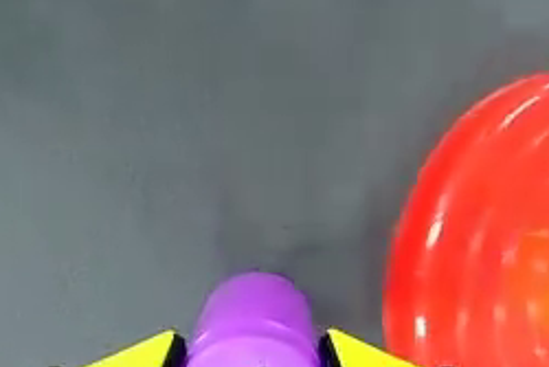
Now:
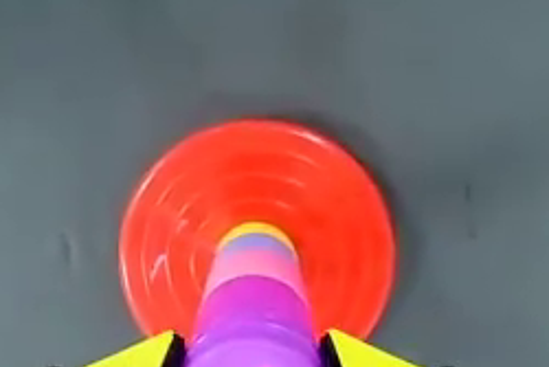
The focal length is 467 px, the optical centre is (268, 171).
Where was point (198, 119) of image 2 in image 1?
[485, 69]
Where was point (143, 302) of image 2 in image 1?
out of view
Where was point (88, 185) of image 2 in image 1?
[305, 192]
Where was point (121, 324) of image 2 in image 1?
out of view
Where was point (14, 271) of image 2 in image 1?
out of view
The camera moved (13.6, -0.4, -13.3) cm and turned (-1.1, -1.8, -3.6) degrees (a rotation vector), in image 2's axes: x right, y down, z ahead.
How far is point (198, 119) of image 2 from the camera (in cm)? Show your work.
In image 1: (485, 69)
Lens distortion: too large to triangulate
Estimated depth: about 29.3 cm
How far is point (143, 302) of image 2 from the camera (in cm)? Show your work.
In image 1: out of view, so can't triangulate
Estimated depth: about 26.5 cm
